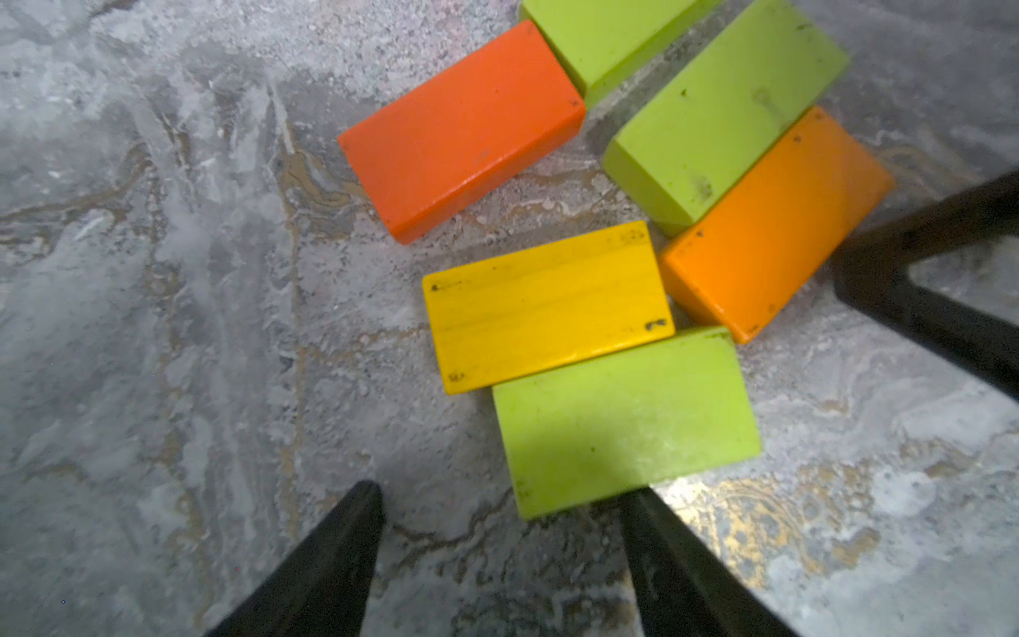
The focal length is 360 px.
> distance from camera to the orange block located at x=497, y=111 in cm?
9.1 cm
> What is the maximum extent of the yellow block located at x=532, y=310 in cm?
5.6 cm
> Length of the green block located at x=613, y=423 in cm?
5.7 cm
